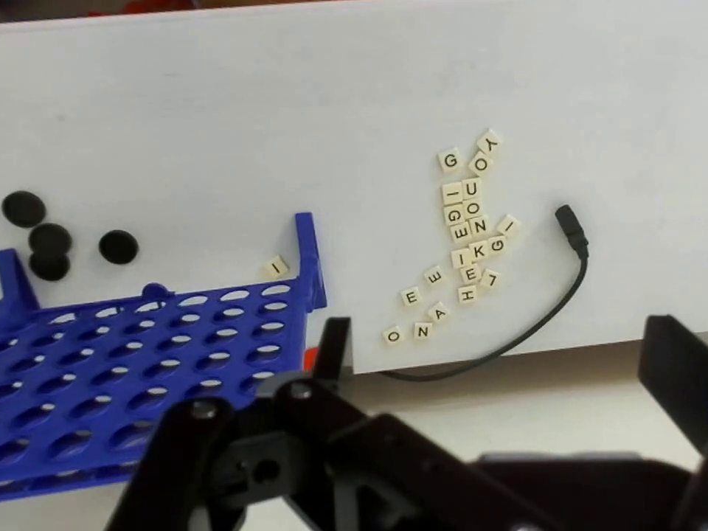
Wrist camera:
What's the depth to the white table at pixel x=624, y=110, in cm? 47.5
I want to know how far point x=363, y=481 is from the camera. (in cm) 8.9
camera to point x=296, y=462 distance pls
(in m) 0.116
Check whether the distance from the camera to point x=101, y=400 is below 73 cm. yep
